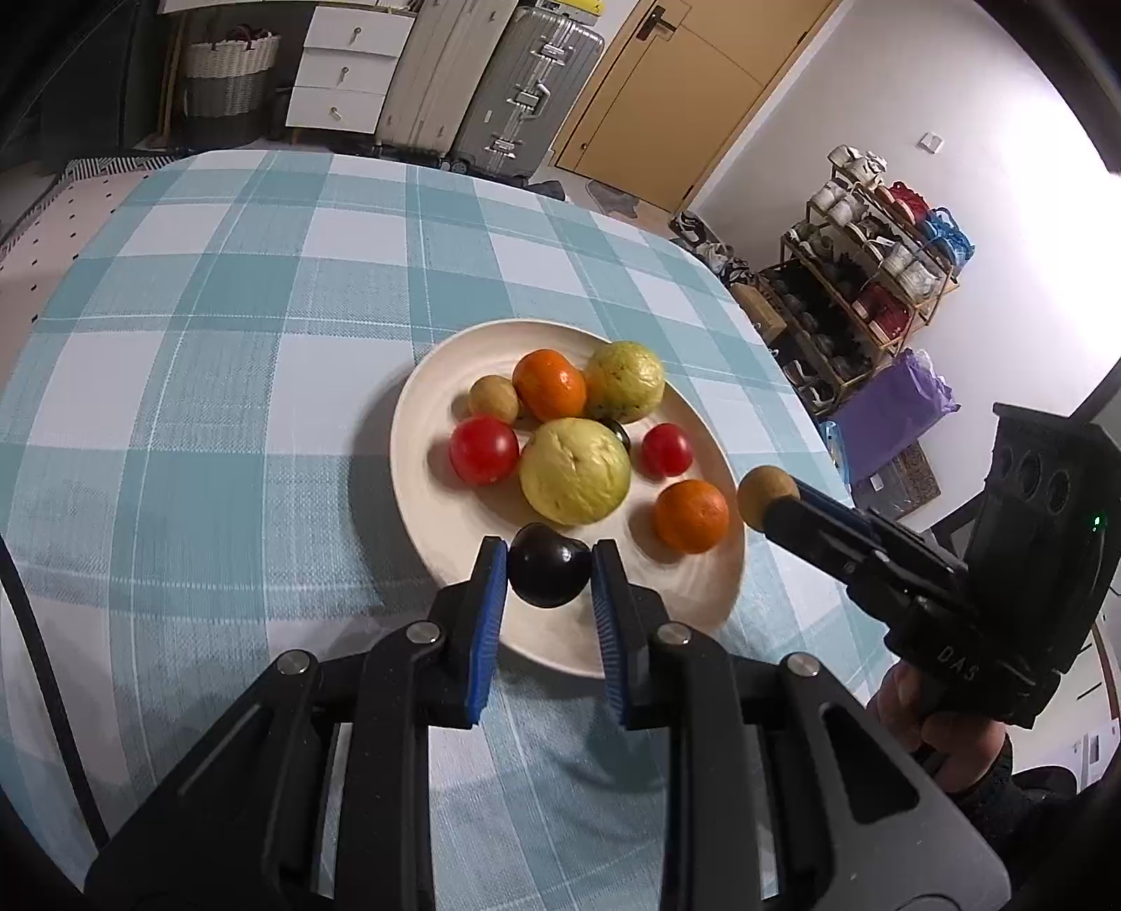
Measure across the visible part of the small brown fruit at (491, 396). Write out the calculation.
Actual size ≈ 2.9 cm
Edge pixels: (469, 391), (520, 404)
Size in the image = √((520 − 469)² + (404 − 391)²) = 53 px
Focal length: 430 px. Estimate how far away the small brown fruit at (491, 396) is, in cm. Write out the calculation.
Distance from the camera = focal length × actual size / size in the image = 430 × 2.9 / 53 = 23.5 cm
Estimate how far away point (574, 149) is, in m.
2.06
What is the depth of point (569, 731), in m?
0.17
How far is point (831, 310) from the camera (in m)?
1.63
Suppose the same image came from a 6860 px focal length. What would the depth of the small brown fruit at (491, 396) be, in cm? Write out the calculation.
Distance from the camera = focal length × actual size / size in the image = 6860 × 2.9 / 53 = 375.4 cm
